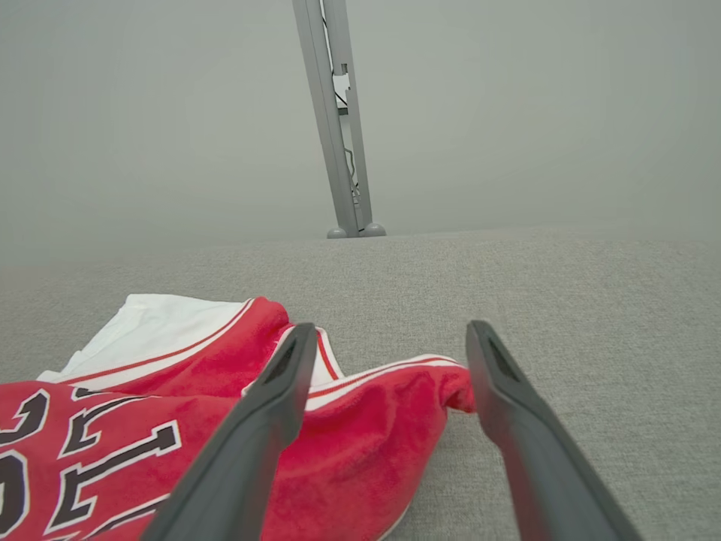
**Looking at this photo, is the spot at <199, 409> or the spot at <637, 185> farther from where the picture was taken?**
spot at <637, 185>

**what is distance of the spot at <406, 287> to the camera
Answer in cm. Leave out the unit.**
31.6

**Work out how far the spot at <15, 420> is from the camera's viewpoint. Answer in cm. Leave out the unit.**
19.9

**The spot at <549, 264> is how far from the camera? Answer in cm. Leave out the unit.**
32.6

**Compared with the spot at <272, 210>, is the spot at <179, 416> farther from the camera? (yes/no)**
No

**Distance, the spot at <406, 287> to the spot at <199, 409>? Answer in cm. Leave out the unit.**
18.8

